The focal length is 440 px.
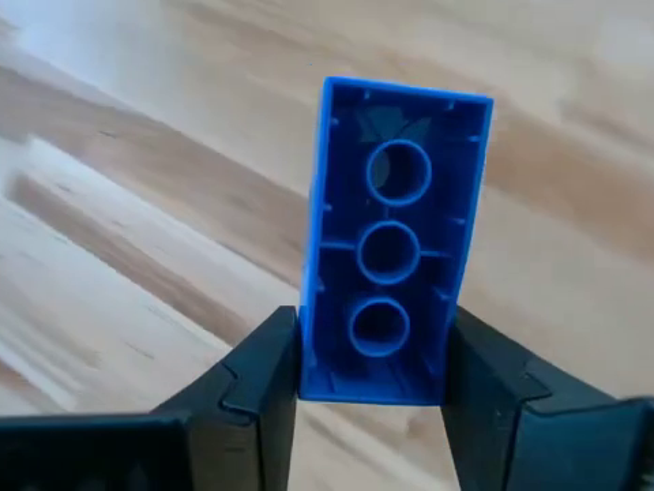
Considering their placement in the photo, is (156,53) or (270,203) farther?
(156,53)

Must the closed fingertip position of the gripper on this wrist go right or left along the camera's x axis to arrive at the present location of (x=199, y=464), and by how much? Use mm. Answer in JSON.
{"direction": "left", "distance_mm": 21}

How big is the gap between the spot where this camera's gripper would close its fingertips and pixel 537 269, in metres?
0.13

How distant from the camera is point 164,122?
0.827 ft

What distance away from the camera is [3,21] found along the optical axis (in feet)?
0.94

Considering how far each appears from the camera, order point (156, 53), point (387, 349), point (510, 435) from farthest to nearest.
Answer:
point (156, 53)
point (387, 349)
point (510, 435)

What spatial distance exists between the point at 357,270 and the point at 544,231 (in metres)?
0.14

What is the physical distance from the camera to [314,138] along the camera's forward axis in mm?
231

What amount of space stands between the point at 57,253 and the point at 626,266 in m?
0.30

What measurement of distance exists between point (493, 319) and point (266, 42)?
185 mm

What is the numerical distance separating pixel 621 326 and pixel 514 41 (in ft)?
0.46

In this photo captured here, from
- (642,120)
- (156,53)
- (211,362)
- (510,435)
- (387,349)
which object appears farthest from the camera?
(156,53)

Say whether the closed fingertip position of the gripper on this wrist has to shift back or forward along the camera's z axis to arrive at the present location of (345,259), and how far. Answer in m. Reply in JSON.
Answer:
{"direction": "back", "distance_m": 0.017}

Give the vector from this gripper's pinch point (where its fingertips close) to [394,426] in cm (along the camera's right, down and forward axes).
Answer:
(2.3, 6.7, 10.3)

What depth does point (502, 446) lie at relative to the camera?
65mm

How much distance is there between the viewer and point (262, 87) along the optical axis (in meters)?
0.24

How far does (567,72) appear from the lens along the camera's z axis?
8.07 inches

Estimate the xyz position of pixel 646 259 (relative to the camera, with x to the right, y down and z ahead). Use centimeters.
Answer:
(13.8, 0.6, 19.3)

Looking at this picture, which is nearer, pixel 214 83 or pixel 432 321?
pixel 432 321

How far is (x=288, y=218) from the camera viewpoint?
0.759 feet

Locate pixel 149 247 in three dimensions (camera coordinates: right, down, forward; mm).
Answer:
(-101, 1, 249)

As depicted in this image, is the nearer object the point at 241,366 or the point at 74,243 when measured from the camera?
the point at 241,366

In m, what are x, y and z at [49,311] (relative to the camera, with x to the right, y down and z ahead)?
(-0.167, 0.040, 0.262)

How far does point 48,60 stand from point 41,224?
0.340 ft

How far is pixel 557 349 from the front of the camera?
198 mm

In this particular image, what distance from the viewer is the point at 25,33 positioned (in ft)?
0.92

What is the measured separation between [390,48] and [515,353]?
189mm
